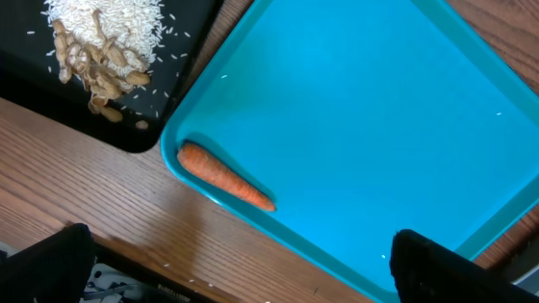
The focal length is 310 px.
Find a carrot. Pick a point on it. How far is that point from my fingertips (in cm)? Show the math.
Where the fingertips would meet: at (240, 241), depth ≈ 9.5 cm
Carrot: at (202, 164), depth ≈ 32.1 cm
Ahead = object depth - fingertip depth = 32.1 - 9.5 = 22.6 cm
Right of the fingertips ≈ -4.1 cm
Down from the fingertips ≈ 0.2 cm
Total distance = √(ahead² + right² + down²) = √(22.6² + (-4.1)² + 0.2²) = 23.0 cm
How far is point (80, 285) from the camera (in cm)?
8.9
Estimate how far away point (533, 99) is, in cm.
33.4
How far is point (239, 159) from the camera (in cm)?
34.9
